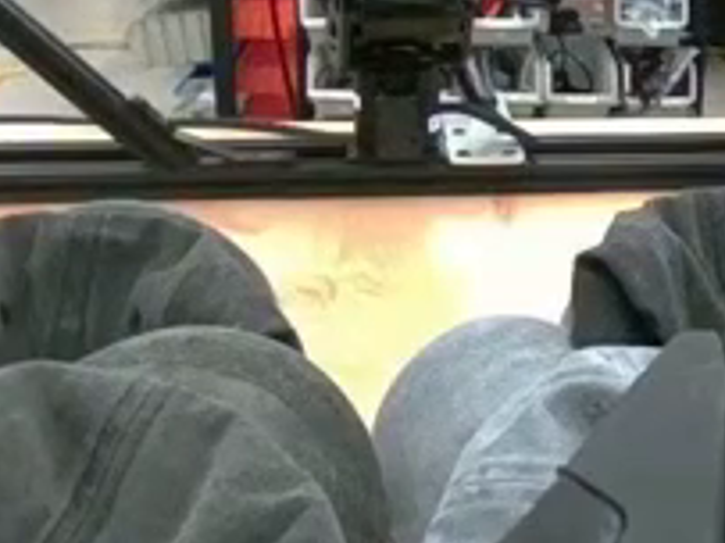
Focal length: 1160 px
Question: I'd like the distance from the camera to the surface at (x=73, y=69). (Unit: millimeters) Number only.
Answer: 744

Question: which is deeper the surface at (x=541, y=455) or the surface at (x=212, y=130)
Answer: surface at (x=212, y=130)

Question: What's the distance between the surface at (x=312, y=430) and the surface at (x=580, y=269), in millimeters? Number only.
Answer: 150

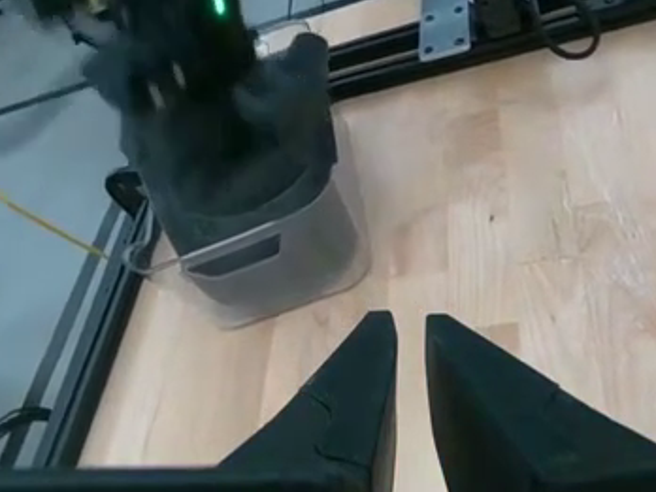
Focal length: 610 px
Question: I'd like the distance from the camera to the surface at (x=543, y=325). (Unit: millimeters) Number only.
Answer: 406

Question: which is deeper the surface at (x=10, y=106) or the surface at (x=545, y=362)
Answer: surface at (x=10, y=106)

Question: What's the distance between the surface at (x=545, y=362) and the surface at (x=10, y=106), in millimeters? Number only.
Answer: 3659

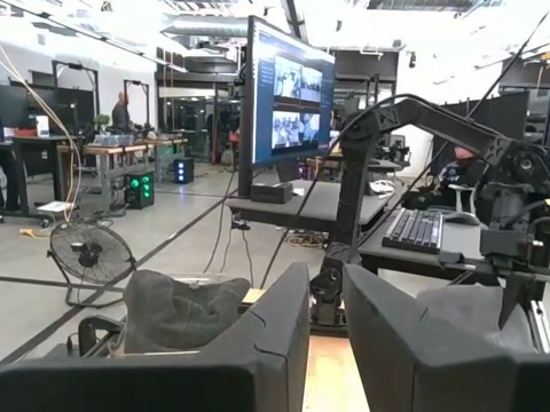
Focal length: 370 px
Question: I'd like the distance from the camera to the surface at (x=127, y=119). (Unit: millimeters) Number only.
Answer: 5662

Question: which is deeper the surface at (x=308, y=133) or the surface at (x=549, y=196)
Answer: surface at (x=308, y=133)

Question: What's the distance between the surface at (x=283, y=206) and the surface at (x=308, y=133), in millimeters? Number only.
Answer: 424

